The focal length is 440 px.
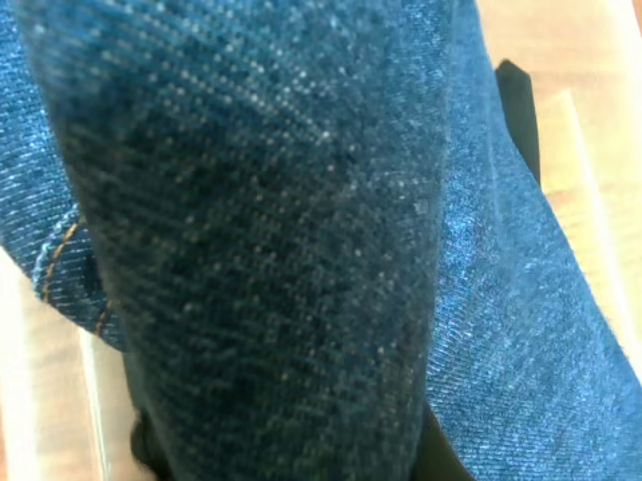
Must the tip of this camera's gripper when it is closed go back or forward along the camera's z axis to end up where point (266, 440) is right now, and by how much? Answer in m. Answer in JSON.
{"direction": "back", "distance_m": 0.036}

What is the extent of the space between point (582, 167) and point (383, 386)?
1.107 ft

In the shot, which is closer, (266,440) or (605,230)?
(266,440)

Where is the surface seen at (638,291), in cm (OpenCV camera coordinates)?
(24.7, 4.0, 32.1)

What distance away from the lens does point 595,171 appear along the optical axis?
0.331 meters

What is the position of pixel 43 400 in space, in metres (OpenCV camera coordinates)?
(-0.167, 0.096, 0.269)

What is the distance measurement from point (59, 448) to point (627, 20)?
531 mm

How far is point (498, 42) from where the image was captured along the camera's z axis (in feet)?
1.105

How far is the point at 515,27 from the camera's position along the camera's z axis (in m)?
0.341

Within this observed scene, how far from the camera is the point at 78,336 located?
276 mm

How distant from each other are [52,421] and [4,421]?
0.026m

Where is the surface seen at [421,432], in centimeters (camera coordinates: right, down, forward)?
(1.6, 3.0, 6.6)

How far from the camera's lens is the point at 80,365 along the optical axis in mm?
274

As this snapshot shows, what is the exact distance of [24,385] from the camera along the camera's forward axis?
269 millimetres

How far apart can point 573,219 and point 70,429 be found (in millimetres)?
373

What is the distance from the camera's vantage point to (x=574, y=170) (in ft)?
1.080

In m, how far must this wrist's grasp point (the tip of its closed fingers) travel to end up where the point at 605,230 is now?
0.319

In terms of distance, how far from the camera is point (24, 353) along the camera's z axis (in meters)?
0.271

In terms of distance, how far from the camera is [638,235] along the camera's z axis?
1.074 feet

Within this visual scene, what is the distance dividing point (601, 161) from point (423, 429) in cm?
35.0

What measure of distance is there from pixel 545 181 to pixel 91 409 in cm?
35.0
